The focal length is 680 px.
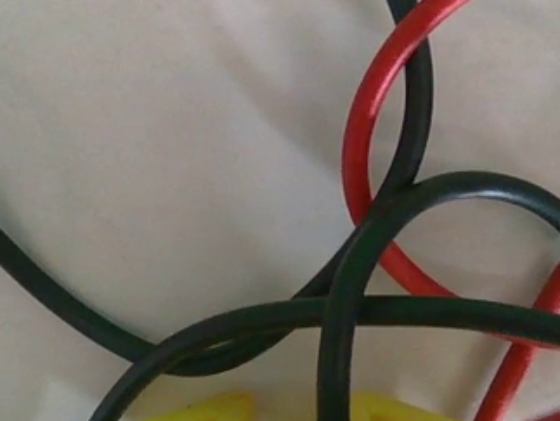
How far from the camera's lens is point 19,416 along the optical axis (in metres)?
0.094

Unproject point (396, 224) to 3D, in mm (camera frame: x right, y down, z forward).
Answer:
(13, 1, 75)

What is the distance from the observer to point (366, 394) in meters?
0.089

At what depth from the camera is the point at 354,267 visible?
0.236 feet

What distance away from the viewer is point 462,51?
3.34 inches

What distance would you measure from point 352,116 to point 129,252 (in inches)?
1.33

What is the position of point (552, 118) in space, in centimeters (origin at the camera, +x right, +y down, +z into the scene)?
(3.5, -1.2, 8.6)

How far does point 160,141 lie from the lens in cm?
8.7

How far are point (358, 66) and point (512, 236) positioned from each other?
0.098ft

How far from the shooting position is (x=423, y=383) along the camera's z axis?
0.304ft

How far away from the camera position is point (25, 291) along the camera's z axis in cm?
9.1

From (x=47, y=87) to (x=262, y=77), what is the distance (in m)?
0.027

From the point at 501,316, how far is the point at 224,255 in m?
0.036

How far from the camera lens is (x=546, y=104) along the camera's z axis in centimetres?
8.6

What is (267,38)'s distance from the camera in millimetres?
85

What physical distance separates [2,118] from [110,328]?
3.0 cm

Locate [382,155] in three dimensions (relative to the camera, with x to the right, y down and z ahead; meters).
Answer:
(0.013, -0.007, 0.089)

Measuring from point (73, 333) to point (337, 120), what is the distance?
0.045m
